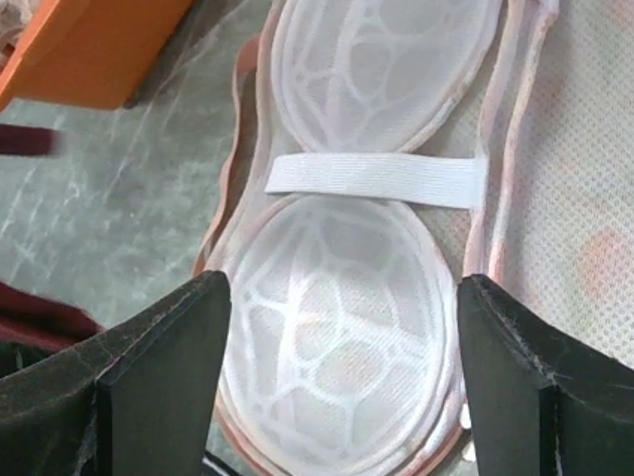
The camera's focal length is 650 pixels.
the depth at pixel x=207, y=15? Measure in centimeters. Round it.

Approximately 49 cm.

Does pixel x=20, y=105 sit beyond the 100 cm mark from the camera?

No

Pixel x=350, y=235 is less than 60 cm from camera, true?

Yes

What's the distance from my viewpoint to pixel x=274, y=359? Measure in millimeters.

The depth is 365 mm.

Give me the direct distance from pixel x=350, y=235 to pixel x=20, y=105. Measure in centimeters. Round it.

It's about 50 cm.

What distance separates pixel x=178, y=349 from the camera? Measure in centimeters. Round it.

11 cm or so.

